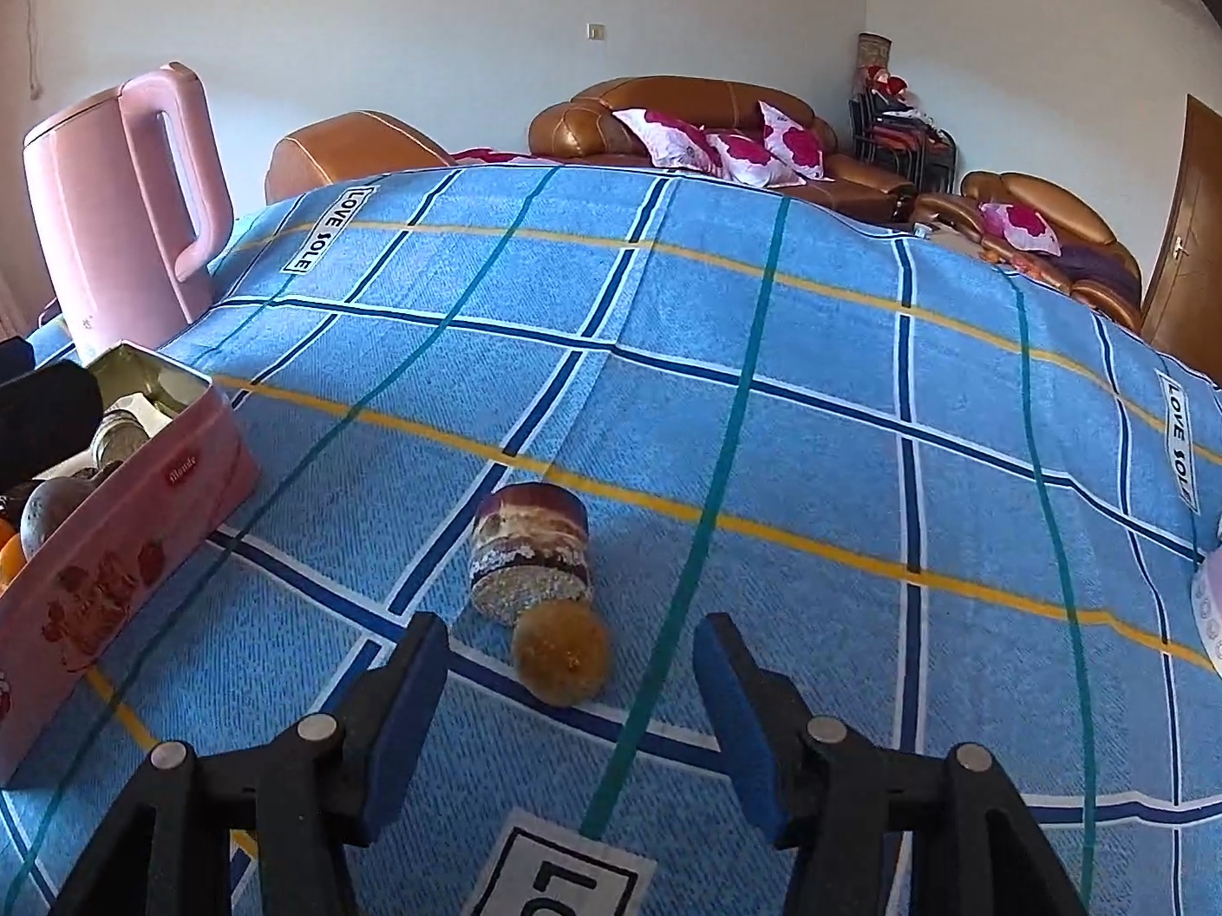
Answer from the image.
From the camera's view, which way should the small round brown fruit seen at 558,637 be slid if it is meant to get closer to the pink kettle sideways: right or left?
Answer: left
Does hugging the left side of the frame give less or more clearance from the blue checked cloth seen at 862,441 than hugging the right side?
Answer: more
If the small round brown fruit seen at 558,637 were in the middle of the frame, which direction, right or left, would the camera turn to put the pink kettle there instead?
Answer: left
In top-left-origin pixel coordinates, is the y of the small round brown fruit seen at 558,637 minus the y of the pink kettle positive or negative?
Answer: positive
Would a depth camera at this viewpoint give the small round brown fruit seen at 558,637 a lesser depth reading than the pink kettle?
Answer: yes
